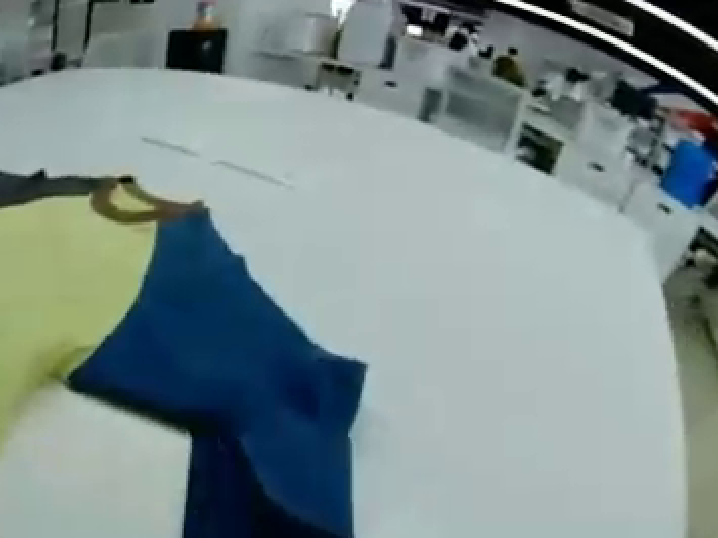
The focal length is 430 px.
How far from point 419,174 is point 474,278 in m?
0.268

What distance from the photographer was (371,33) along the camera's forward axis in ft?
7.465

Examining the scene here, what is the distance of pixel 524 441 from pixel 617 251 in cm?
48.4

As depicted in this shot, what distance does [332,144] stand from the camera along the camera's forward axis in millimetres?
653

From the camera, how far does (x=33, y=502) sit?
128 millimetres

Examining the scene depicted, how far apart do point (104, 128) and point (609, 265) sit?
2.624ft

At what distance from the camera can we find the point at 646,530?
0.178m

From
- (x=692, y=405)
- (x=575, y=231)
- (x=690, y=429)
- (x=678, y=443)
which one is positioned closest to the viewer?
(x=678, y=443)

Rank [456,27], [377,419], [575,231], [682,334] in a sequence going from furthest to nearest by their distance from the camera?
[456,27] > [682,334] > [575,231] > [377,419]

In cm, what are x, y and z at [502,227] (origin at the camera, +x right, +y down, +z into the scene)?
(17.3, -5.6, 50.4)

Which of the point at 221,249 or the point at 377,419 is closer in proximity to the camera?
the point at 377,419

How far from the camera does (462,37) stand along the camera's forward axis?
4.231 meters

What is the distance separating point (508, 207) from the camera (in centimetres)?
58.0

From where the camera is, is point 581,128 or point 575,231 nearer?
point 575,231

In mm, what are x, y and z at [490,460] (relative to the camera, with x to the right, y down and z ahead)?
(73, 100, 207)

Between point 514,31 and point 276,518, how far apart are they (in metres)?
6.902

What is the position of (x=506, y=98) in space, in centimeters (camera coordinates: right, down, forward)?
(73.1, -89.6, 196.3)

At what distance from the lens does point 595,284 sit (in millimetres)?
442

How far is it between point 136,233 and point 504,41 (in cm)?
668.0

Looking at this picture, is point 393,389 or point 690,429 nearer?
point 393,389

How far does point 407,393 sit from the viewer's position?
0.777 ft

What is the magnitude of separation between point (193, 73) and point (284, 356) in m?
1.287

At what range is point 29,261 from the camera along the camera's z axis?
27.1 centimetres
